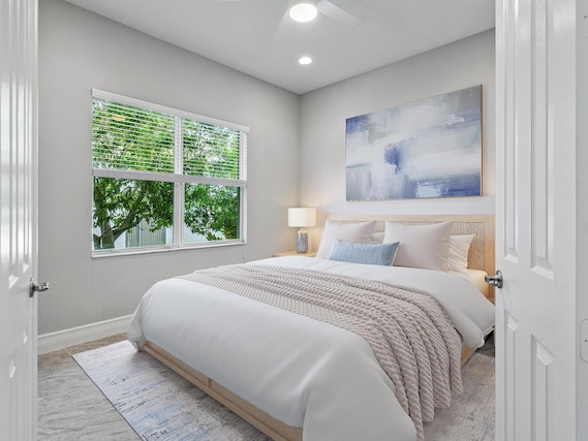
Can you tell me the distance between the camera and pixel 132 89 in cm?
313

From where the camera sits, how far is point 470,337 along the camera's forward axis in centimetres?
205

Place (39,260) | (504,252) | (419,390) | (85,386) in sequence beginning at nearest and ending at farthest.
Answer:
(504,252), (419,390), (85,386), (39,260)

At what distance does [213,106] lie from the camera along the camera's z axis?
3805 mm

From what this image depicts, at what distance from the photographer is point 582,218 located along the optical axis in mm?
688

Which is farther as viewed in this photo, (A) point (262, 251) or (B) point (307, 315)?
(A) point (262, 251)

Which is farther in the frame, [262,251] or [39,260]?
[262,251]

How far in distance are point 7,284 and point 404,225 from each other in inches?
126

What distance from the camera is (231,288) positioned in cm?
222

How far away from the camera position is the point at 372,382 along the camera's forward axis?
1.37 meters

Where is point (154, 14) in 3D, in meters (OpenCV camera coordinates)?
(-1.23, -1.80, 2.90)

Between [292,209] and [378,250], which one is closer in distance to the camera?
[378,250]

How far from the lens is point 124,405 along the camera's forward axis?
6.33 feet

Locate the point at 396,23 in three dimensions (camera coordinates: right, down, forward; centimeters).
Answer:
(93, -179, 305)

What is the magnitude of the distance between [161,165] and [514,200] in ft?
10.2

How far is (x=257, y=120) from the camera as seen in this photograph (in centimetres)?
430

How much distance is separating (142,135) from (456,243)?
322 centimetres

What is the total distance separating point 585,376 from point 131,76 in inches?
143

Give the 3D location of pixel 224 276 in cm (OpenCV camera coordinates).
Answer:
(-53, 42, 252)

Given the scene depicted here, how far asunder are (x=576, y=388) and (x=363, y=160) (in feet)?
11.8

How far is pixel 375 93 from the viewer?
4.03m

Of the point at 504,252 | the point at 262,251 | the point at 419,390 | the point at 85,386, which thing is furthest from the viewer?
the point at 262,251

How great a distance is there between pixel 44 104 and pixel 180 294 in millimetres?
1892
